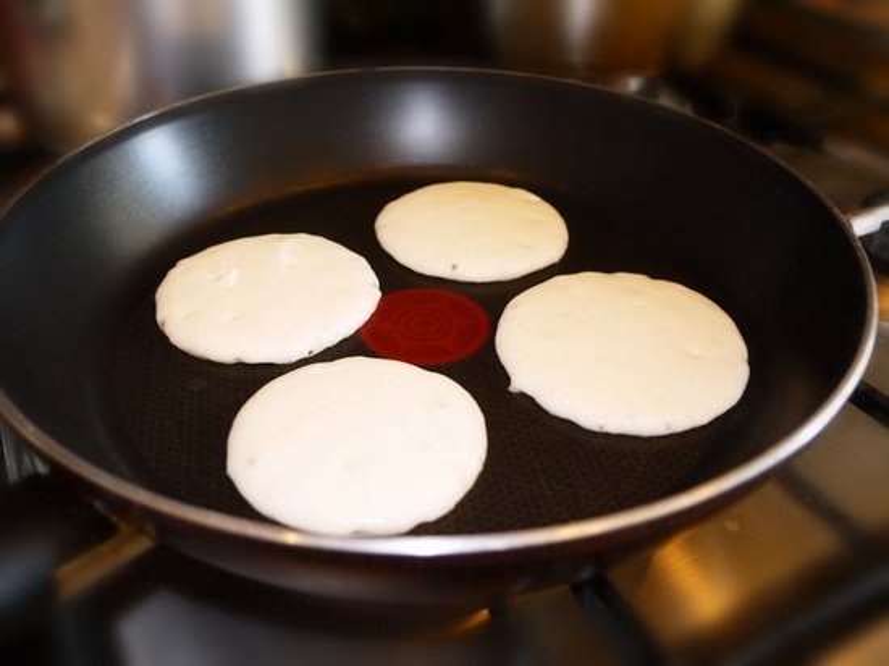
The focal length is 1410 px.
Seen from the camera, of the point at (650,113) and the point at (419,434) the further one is the point at (650,113).
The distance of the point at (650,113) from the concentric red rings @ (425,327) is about 147mm.
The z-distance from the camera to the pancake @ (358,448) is 517mm.
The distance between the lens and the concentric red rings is 582mm.
